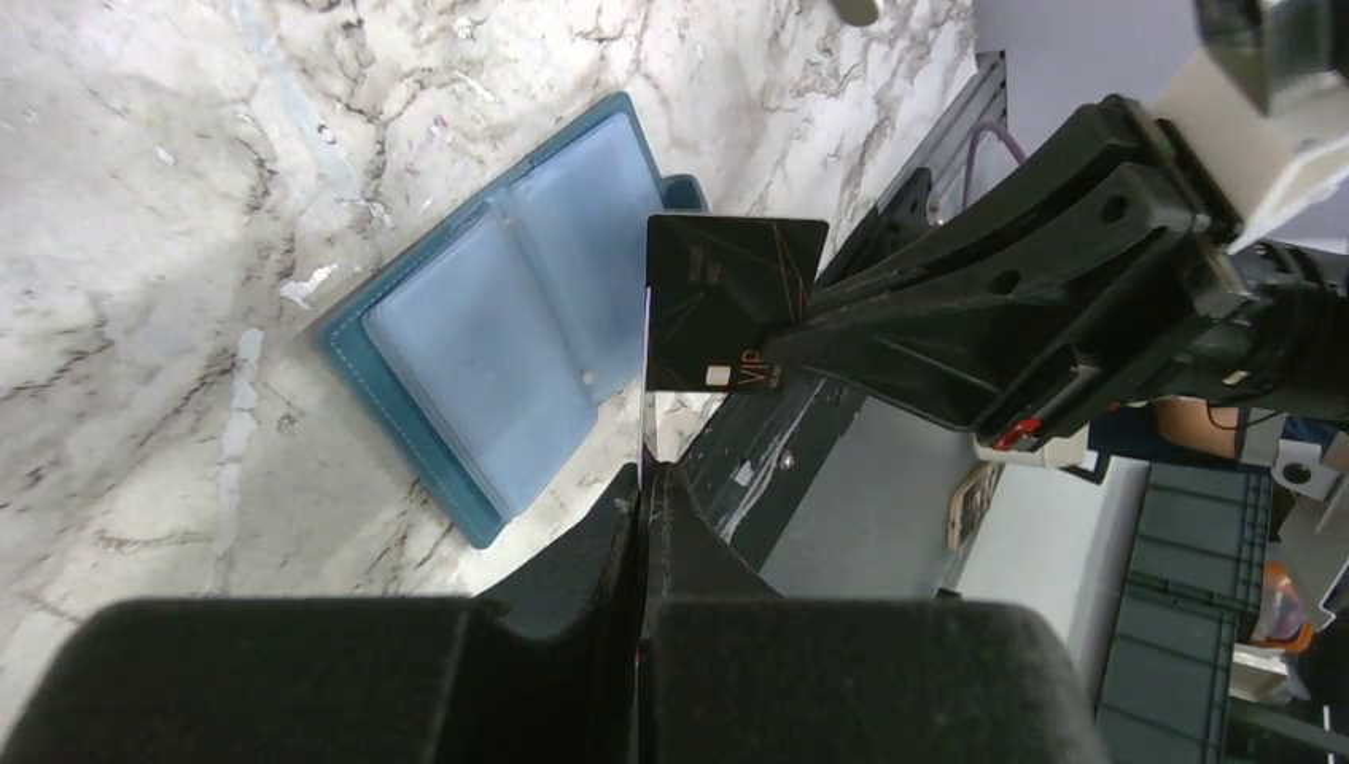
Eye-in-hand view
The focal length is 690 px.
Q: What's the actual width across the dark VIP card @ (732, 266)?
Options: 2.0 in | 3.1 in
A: 2.0 in
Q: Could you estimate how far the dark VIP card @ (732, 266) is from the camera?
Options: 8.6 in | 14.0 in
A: 8.6 in
